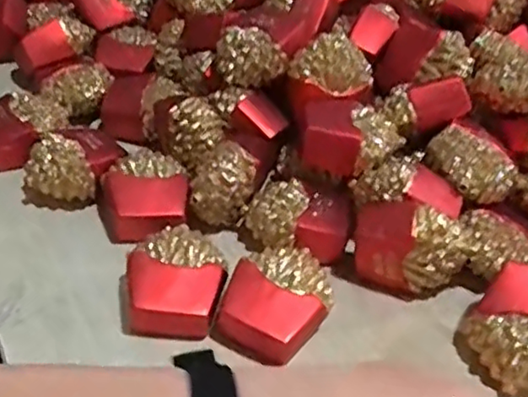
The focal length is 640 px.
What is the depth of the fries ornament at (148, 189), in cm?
53.7
